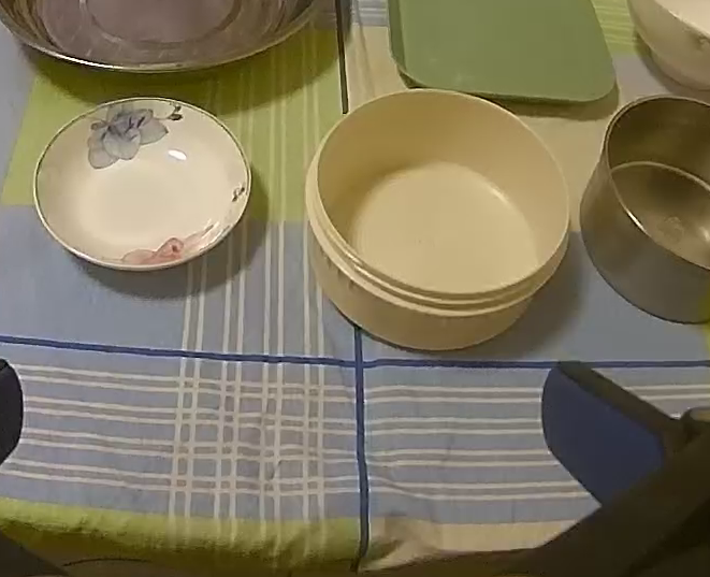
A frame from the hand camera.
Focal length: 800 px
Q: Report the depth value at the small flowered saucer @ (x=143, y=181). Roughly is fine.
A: 38 cm
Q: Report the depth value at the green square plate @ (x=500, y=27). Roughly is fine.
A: 47 cm
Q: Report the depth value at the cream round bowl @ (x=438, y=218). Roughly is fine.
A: 39 cm
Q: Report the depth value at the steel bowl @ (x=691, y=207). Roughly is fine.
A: 41 cm
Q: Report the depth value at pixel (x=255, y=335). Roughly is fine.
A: 35 cm
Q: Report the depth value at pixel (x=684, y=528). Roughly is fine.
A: 8 cm
